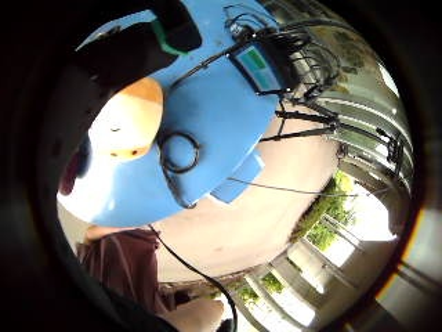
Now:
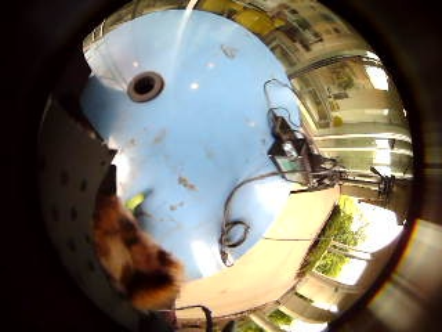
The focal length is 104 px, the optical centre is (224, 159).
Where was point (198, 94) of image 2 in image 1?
out of view
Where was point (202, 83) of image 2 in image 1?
out of view
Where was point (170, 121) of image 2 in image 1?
out of view
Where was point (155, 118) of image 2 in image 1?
out of view
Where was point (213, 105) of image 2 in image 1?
out of view
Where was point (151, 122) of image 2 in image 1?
out of view
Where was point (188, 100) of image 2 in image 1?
out of view
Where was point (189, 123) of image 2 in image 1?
out of view
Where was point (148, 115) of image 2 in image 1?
out of view
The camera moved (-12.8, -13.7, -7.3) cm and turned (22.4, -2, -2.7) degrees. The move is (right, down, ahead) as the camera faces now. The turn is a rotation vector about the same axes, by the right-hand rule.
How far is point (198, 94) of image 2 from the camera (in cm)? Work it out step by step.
Same point in image 1: out of view, so can't triangulate
Depth ≈ 18.6 cm
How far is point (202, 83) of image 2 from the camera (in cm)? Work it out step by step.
Same point in image 1: out of view, so can't triangulate
Depth ≈ 18.6 cm
